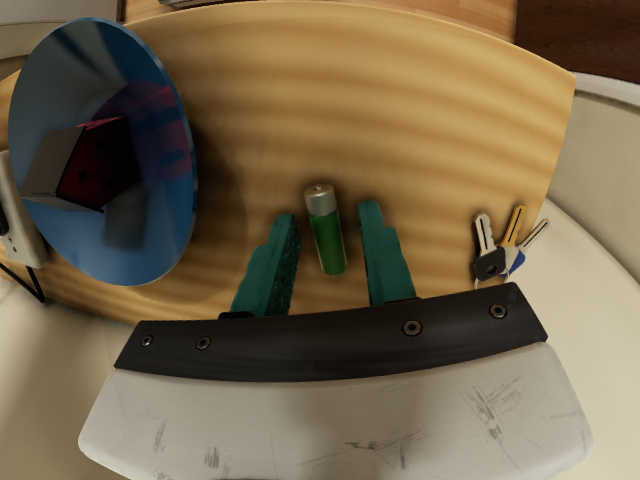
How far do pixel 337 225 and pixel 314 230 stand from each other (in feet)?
0.039

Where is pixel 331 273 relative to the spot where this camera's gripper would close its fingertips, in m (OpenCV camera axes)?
(0.002, 0.027, 0.001)

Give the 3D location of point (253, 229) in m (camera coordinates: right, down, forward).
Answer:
(-0.038, -0.006, 0.158)

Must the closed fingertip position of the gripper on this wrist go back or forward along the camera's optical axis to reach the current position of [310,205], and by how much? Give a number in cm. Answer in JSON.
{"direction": "back", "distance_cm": 1.8}

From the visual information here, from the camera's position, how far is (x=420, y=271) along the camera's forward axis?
0.168 metres

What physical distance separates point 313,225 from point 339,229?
14mm

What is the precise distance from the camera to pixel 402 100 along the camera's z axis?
116 mm

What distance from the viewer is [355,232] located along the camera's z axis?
0.510 feet

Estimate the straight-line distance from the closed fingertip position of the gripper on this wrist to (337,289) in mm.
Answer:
48

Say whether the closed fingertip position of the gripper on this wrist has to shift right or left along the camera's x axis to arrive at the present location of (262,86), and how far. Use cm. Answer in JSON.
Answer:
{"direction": "left", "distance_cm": 3.1}

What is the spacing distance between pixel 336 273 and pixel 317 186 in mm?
49

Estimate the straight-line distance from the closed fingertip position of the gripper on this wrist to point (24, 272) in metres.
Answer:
0.364

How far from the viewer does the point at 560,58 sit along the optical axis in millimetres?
519

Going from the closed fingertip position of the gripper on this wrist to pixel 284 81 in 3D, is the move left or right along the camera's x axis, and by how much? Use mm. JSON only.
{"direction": "left", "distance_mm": 21}

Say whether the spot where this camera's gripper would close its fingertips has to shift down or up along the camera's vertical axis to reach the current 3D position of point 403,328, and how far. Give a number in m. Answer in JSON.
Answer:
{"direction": "down", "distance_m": 0.028}

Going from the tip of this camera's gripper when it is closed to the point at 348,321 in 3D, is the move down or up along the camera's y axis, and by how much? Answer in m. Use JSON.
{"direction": "down", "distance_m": 0.027}

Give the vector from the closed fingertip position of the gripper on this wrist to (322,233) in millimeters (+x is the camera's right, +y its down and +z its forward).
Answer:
(-3, 6, -12)

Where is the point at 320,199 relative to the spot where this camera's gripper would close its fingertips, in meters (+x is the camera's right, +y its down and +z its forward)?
(-0.004, -0.010, -0.022)

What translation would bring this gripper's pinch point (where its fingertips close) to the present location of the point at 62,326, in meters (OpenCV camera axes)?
(-0.271, 0.098, 0.046)

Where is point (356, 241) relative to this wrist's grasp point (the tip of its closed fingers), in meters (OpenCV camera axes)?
(0.016, 0.010, 0.006)
